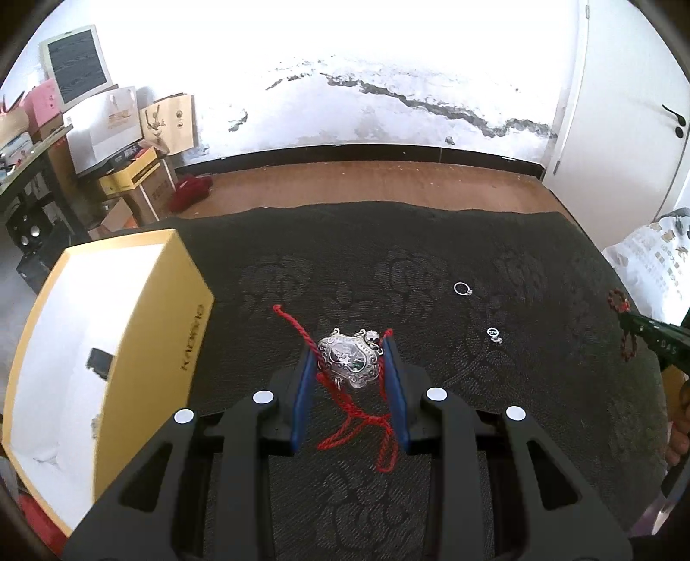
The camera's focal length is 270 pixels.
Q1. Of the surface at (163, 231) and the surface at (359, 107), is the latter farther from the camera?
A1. yep

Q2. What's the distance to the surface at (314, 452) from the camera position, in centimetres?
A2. 18.3 cm

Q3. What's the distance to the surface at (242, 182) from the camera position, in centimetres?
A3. 132.4 cm

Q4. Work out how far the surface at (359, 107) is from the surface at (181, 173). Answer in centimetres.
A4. 116.5 cm

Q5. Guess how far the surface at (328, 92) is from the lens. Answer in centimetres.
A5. 111.1 cm

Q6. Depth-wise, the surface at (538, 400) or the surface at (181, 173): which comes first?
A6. the surface at (538, 400)

